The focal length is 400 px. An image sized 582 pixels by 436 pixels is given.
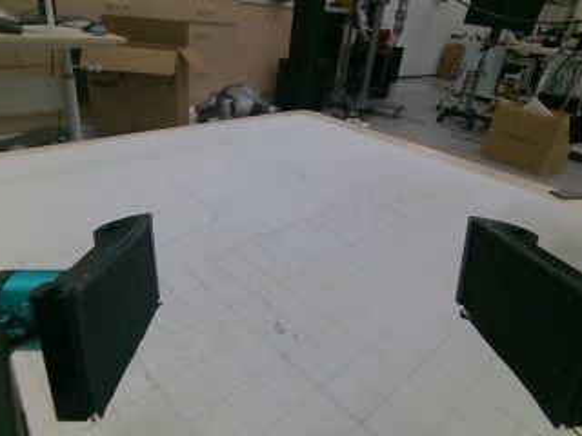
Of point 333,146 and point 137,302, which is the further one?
point 333,146

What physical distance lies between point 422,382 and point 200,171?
288 mm

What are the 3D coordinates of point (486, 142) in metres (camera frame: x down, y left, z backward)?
(-0.521, -1.342, -2.787)

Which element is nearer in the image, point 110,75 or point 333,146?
point 333,146

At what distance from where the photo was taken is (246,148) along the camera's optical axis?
48.3 centimetres

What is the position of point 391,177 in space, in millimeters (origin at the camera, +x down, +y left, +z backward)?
(-46, -113, -451)

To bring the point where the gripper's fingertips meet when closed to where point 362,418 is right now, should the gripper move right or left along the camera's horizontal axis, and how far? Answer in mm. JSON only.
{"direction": "right", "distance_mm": 29}

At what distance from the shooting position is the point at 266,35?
3067mm

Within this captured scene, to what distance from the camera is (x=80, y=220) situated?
29.4 cm

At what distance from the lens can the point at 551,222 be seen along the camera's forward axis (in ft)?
1.28

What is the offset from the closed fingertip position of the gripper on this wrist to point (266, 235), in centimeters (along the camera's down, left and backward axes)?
(0.6, 2.3, -19.3)

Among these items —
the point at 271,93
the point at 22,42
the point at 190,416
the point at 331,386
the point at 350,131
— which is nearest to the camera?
the point at 190,416

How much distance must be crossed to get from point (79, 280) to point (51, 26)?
172.0 centimetres

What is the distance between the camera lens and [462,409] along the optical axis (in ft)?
0.62

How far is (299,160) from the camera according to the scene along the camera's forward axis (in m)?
0.47

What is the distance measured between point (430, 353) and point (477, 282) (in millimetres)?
141

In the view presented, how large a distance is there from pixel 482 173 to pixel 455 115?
3427mm

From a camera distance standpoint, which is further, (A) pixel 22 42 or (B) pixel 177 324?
(A) pixel 22 42

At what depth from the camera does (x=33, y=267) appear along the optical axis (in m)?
0.24

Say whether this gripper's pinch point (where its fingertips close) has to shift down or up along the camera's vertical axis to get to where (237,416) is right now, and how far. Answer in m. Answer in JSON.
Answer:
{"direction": "down", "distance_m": 0.079}

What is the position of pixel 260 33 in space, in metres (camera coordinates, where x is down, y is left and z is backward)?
(-1.424, 0.235, -3.025)

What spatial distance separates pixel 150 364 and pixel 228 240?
12.1 cm

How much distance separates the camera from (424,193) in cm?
41.9

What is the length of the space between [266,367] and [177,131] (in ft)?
1.29

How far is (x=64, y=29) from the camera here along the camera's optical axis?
1427 millimetres

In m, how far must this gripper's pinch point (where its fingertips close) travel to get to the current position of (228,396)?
0.10

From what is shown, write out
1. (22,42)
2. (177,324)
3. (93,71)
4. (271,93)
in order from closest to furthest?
1. (177,324)
2. (22,42)
3. (93,71)
4. (271,93)
